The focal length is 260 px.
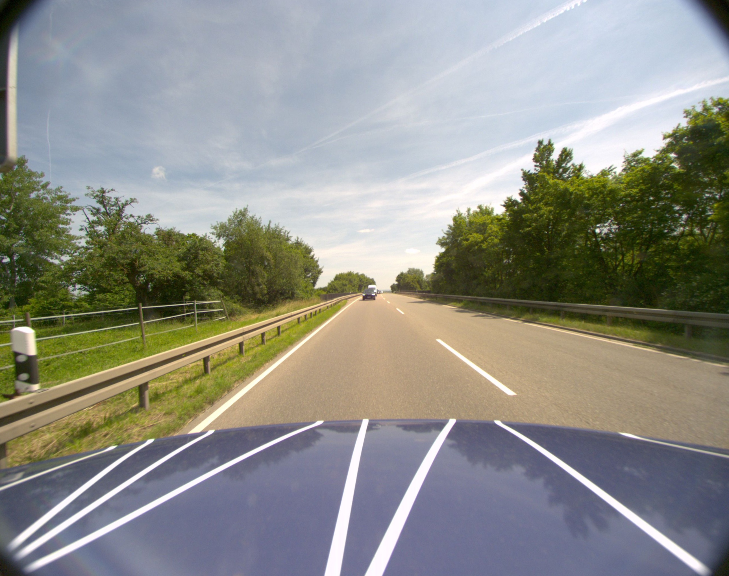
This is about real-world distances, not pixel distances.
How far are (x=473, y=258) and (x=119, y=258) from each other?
83.3 feet

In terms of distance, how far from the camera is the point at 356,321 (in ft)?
43.4

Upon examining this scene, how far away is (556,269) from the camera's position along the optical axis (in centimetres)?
1525

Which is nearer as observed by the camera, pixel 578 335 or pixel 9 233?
pixel 578 335

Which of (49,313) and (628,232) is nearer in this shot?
(628,232)

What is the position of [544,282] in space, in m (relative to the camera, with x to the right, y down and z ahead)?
(11.21, -0.35, 15.98)

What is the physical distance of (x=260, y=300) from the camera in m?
23.8

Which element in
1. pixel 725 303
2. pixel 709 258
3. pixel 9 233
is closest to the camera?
pixel 725 303

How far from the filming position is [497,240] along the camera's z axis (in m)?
20.5

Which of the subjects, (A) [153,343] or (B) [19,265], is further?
(B) [19,265]

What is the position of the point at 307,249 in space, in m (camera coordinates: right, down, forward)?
(-7.34, -4.96, 33.28)

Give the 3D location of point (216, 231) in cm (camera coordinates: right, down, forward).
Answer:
(-1102, -418, 1921)

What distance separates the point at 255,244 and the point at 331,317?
28.9ft

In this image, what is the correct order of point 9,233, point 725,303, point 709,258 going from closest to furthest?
point 725,303, point 709,258, point 9,233

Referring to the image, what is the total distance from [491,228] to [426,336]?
18.0 meters

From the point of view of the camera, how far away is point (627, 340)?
6.52m

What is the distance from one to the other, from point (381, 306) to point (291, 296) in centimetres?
817

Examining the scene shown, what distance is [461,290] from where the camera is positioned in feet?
94.3

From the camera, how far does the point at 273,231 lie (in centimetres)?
2260

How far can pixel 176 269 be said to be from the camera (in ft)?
46.1

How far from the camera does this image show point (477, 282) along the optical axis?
25.7 metres

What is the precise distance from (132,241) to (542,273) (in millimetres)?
22676

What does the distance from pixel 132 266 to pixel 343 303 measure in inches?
717
